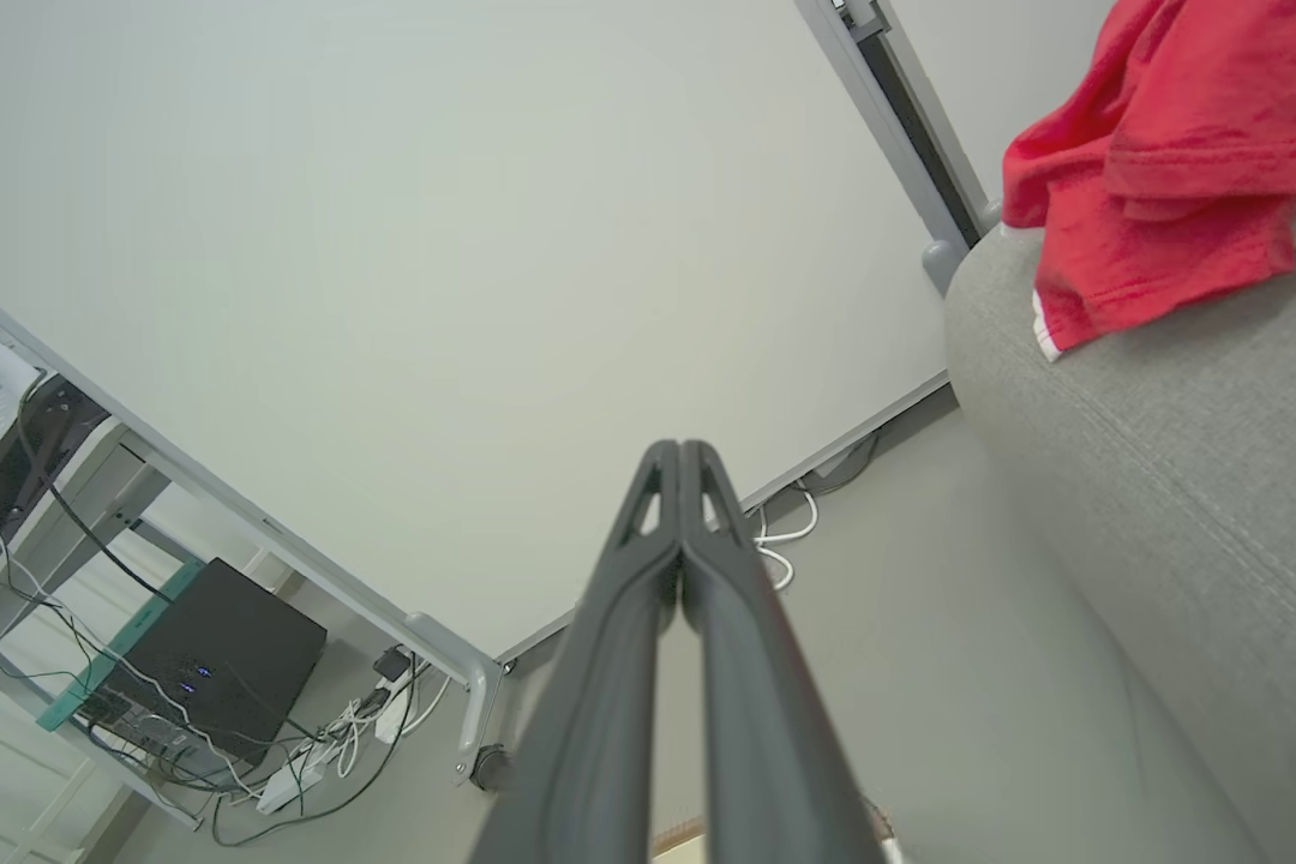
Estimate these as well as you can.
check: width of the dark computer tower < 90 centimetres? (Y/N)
Y
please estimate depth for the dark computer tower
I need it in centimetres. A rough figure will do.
175
